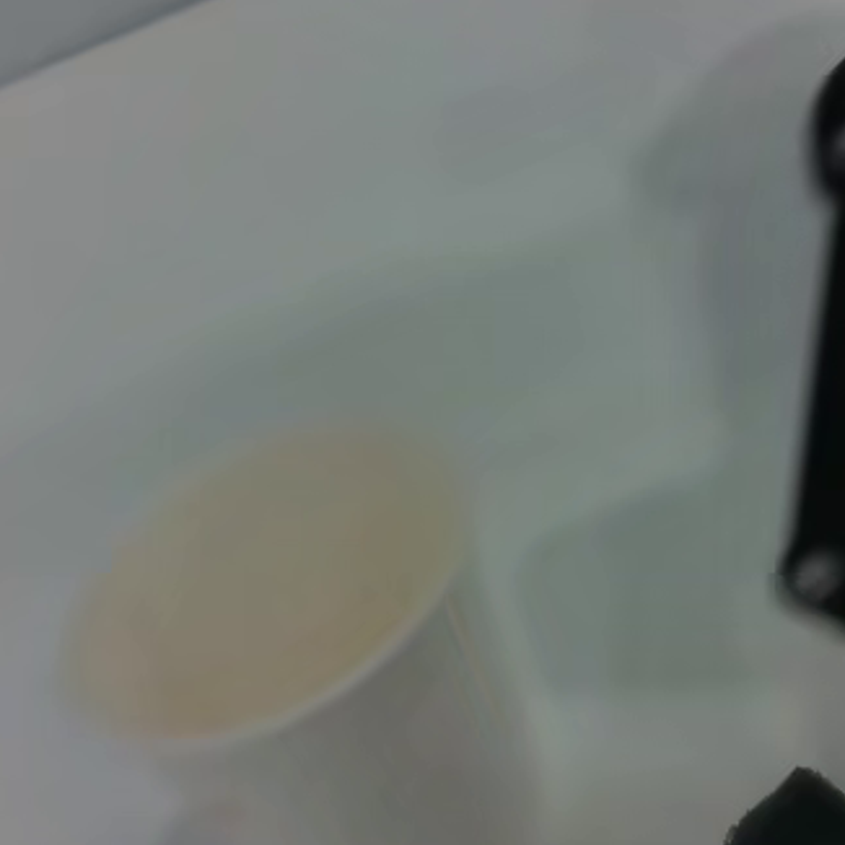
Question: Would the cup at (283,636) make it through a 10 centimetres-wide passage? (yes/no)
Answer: yes

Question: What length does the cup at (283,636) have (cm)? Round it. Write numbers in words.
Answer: nine centimetres

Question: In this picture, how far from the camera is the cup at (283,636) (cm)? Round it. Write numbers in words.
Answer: twenty-nine centimetres

